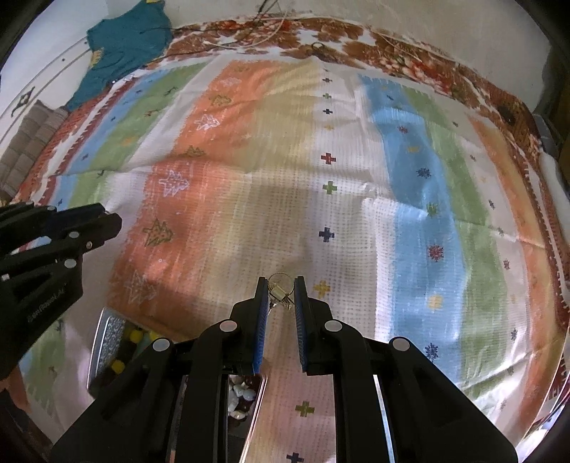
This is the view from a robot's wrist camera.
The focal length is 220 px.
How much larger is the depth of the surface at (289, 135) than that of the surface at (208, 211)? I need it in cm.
4.4cm
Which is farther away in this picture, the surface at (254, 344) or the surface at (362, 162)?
the surface at (362, 162)
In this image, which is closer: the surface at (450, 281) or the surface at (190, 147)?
the surface at (450, 281)
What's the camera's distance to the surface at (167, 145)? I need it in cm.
28.0cm
